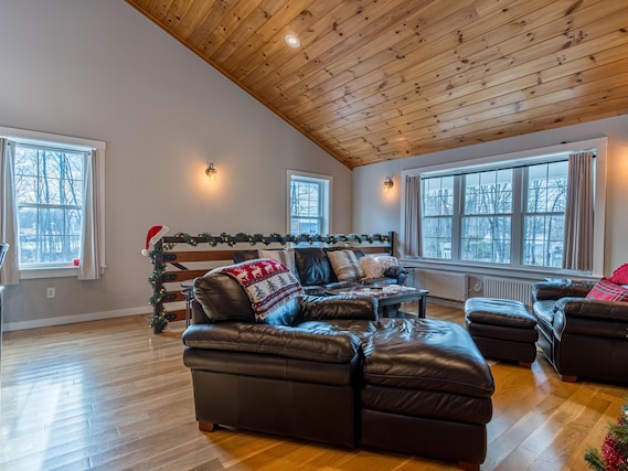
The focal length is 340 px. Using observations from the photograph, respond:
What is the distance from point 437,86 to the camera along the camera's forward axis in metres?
3.96

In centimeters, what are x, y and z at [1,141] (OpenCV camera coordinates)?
(-336, -101, 377)

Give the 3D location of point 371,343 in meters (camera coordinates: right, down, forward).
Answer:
(0.33, 0.61, 1.89)

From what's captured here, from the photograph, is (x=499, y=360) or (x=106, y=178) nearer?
(x=499, y=360)

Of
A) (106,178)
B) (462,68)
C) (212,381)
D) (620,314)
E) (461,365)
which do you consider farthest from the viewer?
(106,178)

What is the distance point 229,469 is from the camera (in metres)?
1.63

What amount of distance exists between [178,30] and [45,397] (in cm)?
460

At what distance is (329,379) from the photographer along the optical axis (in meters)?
1.67

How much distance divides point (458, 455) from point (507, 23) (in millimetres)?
3468

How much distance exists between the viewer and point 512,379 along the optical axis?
2.56 metres

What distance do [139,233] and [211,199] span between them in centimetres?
110

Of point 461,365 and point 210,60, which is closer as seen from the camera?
point 461,365

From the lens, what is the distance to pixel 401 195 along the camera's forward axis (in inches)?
228

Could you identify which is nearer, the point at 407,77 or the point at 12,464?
the point at 12,464

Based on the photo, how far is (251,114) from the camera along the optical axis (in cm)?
552

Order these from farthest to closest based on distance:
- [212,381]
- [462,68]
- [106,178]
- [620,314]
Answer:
[106,178] → [462,68] → [620,314] → [212,381]

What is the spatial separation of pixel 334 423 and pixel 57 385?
7.06 ft

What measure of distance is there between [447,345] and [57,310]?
4492 mm

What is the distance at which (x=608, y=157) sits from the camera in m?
3.59

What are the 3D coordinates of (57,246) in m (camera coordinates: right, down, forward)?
(-3.11, 0.13, 4.21)

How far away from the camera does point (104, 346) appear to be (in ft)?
11.0

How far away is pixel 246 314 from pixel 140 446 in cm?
85

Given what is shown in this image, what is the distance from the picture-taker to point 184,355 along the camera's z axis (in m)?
1.95
